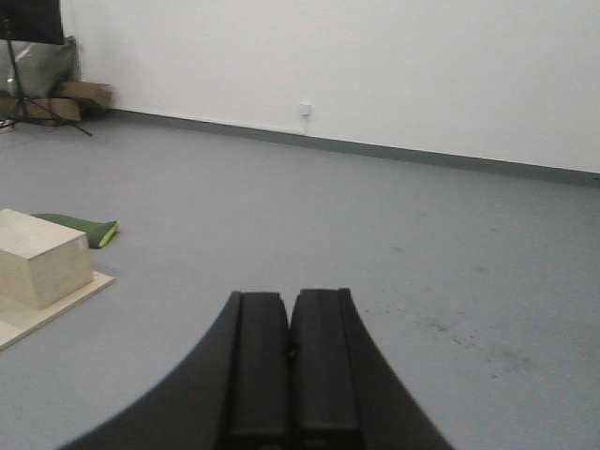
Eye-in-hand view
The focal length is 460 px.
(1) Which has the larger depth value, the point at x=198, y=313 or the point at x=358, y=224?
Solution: the point at x=358, y=224
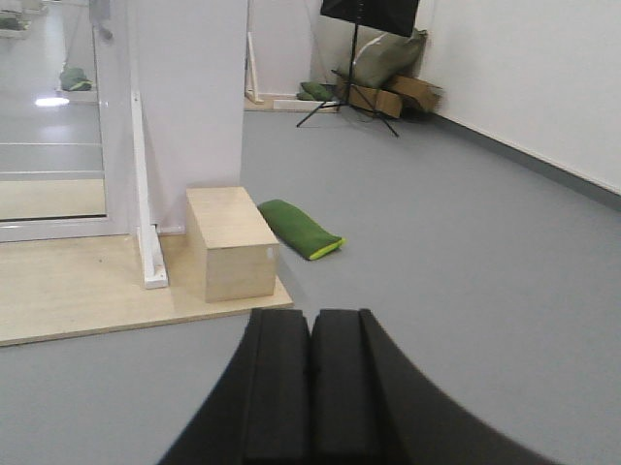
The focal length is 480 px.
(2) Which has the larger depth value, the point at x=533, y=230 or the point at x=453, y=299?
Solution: the point at x=533, y=230
